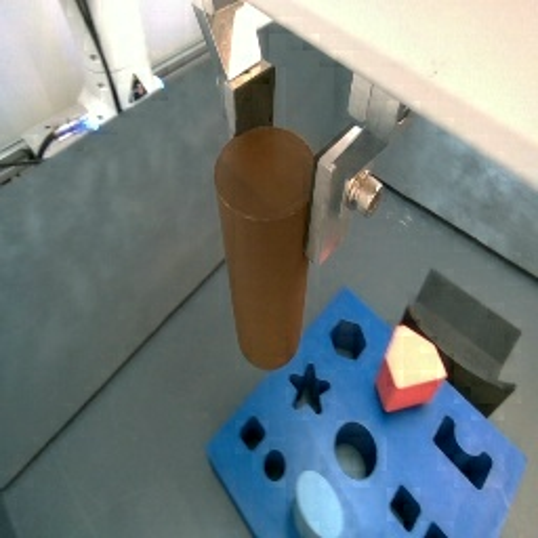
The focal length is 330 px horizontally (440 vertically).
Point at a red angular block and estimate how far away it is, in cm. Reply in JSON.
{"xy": [412, 370], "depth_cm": 31.5}
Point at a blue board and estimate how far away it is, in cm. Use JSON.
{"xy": [436, 469], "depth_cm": 31.9}
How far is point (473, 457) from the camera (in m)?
0.33
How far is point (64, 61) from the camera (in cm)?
78.0
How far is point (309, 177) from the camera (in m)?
0.14
